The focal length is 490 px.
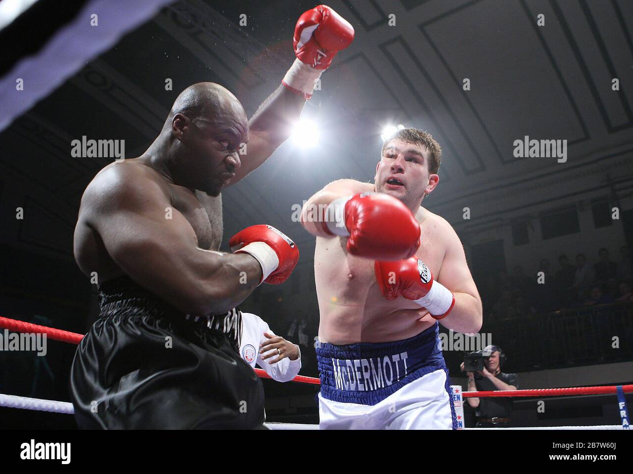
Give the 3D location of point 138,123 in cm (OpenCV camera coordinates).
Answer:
(-269, -172, 740)

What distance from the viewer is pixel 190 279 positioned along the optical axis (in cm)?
90

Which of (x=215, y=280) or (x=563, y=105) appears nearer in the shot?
(x=215, y=280)

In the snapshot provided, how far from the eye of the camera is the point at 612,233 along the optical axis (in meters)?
7.33

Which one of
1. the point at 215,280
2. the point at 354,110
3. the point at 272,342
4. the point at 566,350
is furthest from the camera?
the point at 354,110

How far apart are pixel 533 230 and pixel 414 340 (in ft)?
23.4

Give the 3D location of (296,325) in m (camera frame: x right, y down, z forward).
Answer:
(-0.34, 1.47, 8.10)

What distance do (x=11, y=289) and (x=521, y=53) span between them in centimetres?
825

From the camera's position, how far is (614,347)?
6092mm

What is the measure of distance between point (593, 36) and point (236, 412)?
7190 millimetres

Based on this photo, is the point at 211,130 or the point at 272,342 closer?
the point at 211,130

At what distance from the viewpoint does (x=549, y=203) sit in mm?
7947

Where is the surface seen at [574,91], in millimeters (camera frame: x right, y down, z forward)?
(3680, -2074, 6967)

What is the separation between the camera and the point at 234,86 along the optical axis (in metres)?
7.29

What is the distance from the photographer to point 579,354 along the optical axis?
20.8ft

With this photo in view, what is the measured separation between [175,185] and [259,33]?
6288 millimetres

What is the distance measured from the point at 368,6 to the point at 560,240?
4.66m

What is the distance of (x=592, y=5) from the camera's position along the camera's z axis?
19.9 ft

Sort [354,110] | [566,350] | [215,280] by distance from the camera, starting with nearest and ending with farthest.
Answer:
[215,280] → [566,350] → [354,110]

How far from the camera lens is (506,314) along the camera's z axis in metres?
7.19

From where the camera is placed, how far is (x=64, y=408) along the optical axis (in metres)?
1.62

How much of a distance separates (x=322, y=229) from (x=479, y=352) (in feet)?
9.34

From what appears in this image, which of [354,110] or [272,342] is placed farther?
[354,110]
